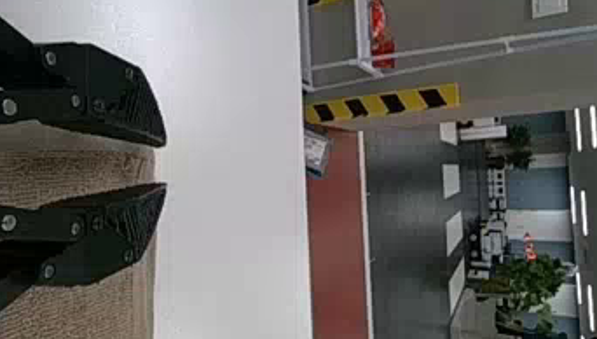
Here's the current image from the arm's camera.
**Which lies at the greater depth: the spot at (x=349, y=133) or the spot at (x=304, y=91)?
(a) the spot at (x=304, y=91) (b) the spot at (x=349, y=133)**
b

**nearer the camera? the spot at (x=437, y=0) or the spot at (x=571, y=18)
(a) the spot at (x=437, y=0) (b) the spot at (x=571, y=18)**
b

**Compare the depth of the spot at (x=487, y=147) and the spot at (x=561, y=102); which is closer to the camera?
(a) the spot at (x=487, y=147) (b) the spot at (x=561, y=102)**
b

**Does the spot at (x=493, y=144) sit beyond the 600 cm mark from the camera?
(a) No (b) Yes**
b

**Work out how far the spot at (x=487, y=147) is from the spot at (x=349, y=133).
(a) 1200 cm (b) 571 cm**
a

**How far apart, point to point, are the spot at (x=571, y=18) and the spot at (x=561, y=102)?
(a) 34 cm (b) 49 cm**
b

